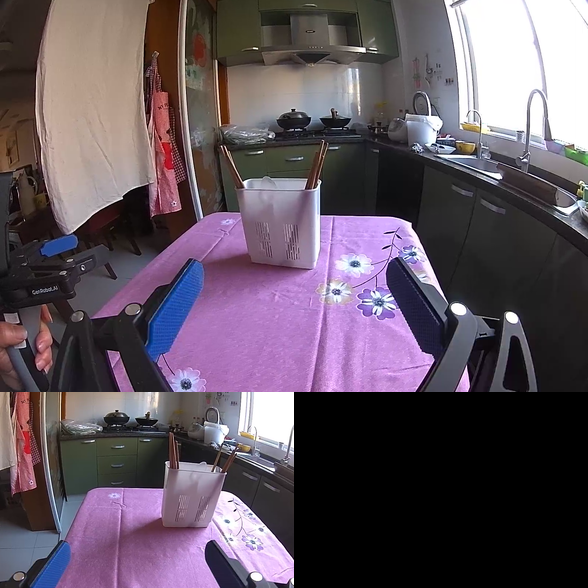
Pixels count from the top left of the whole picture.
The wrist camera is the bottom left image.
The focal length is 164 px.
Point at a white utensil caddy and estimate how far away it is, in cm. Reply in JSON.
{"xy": [188, 503], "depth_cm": 37.9}
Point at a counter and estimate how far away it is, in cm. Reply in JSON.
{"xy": [232, 455], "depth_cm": 32.0}
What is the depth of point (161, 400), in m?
2.156
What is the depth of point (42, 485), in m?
1.152
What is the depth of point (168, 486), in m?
0.362
